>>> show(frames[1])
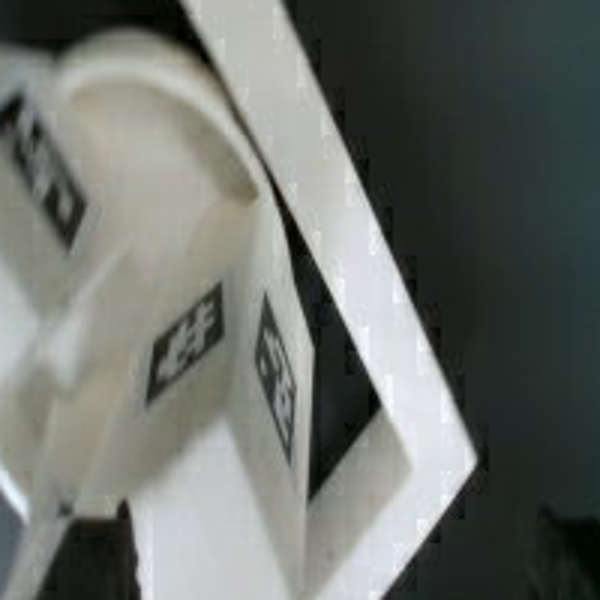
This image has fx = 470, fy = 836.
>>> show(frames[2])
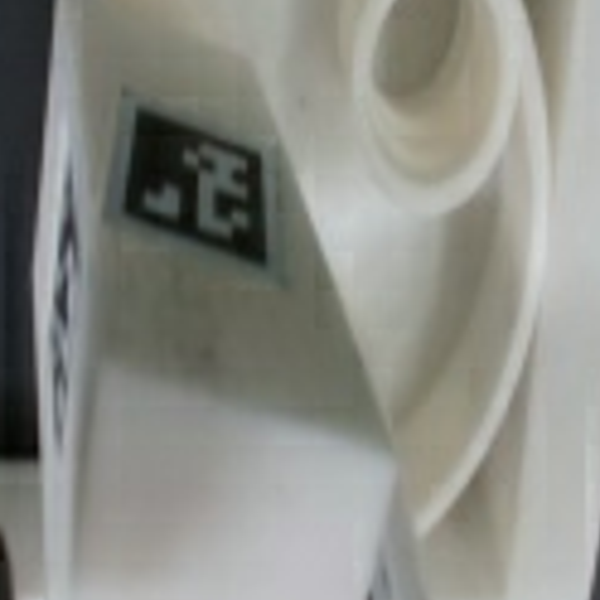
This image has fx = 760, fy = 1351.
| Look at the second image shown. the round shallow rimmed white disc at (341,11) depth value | 15.9 centimetres. |
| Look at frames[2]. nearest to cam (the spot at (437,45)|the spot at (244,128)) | The spot at (244,128). |
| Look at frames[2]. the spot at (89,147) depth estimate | 10.6 centimetres. |
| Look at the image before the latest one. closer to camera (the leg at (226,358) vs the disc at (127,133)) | The leg. |
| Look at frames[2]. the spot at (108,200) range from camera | 10.0 centimetres. |
